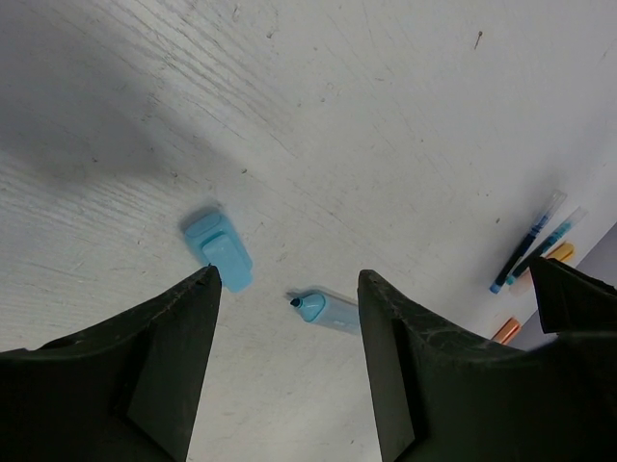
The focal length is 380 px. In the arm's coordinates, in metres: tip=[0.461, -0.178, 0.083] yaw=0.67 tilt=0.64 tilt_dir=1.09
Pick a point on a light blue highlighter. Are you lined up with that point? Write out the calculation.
Light blue highlighter: at (213, 240)
Where the gripper would land if lowered vertically: (219, 204)
Error right in the image ≈ -0.011 m
Error up in the image ≈ -0.009 m
Image right, in the arm's axes = (cos(yaw), sin(yaw)) = (cos(0.67), sin(0.67)) = (0.784, 0.621)
Image up, in the arm's axes = (-sin(yaw), cos(yaw)) = (-0.621, 0.784)
Move = error right · image right + error up · image up = -0.011 · (0.784, 0.621) + (-0.009) · (-0.621, 0.784) = (-0.003, -0.014) m
New position = tip + move = (0.461, -0.178) + (-0.003, -0.014) = (0.458, -0.192) m
Length of the move = √((-0.003)² + (-0.014)²) = 0.014 m
Lined up (within 0.02 m)? 0.014 < 0.02, so yes
